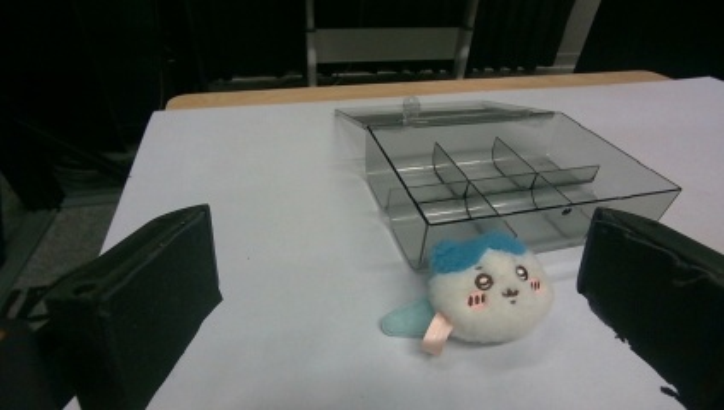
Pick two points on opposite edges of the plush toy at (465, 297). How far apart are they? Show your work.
Real size ≈ 5.0 cm
Edge pixels: (455, 242), (473, 342)
Apparent size = √((473 - 455)² + (342 - 242)²) = 102 px
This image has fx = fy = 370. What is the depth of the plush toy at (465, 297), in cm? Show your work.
Depth = focal length × real size / apparent size = 370 × 5.0 / 102 = 18.1 cm
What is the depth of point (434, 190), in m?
0.27
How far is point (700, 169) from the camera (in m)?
0.35
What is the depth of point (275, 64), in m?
2.02
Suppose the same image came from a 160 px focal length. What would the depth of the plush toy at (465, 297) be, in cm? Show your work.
Depth = focal length × real size / apparent size = 160 × 5.0 / 102 = 7.8 cm
